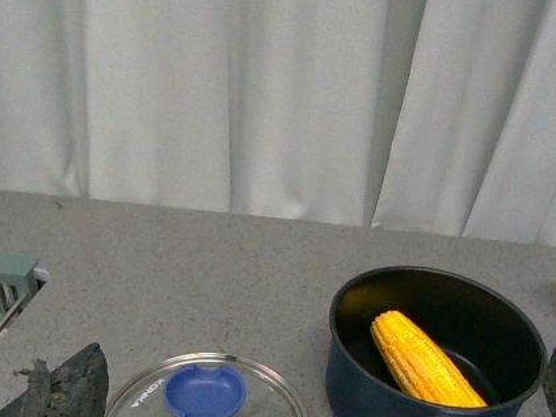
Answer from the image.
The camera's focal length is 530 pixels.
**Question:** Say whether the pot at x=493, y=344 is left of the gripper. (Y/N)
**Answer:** N

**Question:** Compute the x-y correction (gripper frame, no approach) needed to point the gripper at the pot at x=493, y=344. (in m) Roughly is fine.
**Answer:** right by 0.19 meters and down by 0.22 meters

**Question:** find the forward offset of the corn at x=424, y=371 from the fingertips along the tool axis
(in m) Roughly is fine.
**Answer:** 0.23 meters

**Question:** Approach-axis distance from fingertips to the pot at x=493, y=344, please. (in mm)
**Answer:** 288 millimeters

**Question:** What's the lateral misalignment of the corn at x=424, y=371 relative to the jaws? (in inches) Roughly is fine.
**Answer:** right by 4 inches

